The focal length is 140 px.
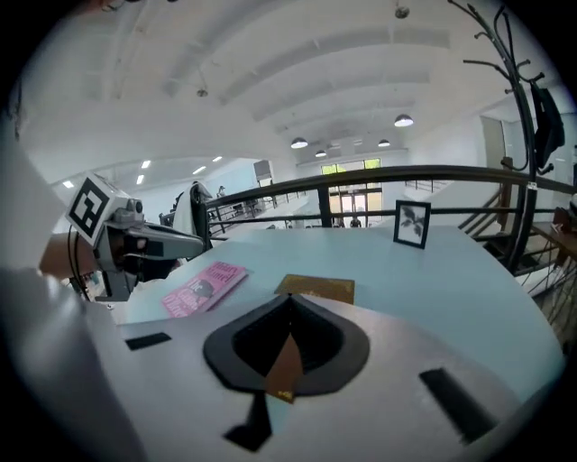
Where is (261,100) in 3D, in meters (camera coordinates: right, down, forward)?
(-0.885, -3.688, 3.112)

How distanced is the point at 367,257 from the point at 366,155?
22.240 ft

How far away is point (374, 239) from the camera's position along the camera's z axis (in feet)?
1.549

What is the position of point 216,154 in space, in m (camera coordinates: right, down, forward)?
(-1.983, -1.897, 3.127)

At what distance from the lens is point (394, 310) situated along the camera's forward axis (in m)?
0.199

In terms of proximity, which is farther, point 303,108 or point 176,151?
point 303,108

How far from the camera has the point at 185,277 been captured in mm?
448

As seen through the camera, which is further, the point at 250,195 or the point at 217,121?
the point at 217,121

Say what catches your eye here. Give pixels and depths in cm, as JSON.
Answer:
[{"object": "pink paperback", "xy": [204, 288], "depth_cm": 33.5}, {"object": "brown book", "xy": [316, 288], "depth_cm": 25.5}]

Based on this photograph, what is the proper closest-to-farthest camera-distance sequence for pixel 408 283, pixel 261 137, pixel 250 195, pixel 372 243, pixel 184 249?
pixel 184 249, pixel 408 283, pixel 372 243, pixel 250 195, pixel 261 137

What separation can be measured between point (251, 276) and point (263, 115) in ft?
17.214

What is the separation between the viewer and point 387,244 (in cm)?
42.1

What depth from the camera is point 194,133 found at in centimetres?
239.9

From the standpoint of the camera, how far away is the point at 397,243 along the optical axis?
1.340ft

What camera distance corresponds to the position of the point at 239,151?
11.951 ft

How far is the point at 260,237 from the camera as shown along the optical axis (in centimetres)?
73.4

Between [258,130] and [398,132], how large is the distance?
18.159 ft

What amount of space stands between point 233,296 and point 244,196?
0.781 metres
